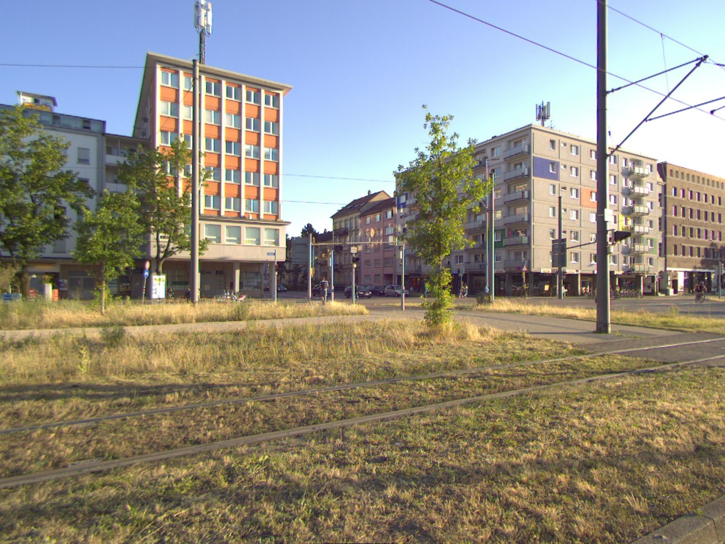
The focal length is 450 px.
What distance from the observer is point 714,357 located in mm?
8952

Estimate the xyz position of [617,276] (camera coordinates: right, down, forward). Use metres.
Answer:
(40.32, 0.72, 70.89)

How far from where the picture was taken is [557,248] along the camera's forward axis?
5297 cm

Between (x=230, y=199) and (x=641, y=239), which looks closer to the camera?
(x=230, y=199)

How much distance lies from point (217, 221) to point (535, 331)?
3903 centimetres

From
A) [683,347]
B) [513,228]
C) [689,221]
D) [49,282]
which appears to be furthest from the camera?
[689,221]

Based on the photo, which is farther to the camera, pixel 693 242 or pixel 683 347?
pixel 693 242

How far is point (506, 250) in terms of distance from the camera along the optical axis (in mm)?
59909

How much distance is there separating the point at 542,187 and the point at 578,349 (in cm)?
5264

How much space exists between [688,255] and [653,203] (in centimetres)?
1349

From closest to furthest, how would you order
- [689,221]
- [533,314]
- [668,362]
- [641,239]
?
1. [668,362]
2. [533,314]
3. [641,239]
4. [689,221]

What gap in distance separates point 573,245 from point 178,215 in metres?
50.1

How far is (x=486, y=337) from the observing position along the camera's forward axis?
11361 mm

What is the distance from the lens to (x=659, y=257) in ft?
237

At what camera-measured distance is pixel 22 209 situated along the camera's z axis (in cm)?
3476

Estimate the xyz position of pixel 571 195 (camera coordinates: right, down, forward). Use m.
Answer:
(28.35, -10.00, 60.79)

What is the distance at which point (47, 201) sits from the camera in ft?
117

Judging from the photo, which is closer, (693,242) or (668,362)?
(668,362)

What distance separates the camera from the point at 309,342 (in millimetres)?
9751

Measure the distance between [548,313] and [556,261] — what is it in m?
37.9

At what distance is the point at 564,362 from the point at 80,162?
50.9 metres

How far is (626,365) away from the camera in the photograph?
819 cm

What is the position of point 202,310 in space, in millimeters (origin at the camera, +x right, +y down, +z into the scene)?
(-6018, 1389, 16706)
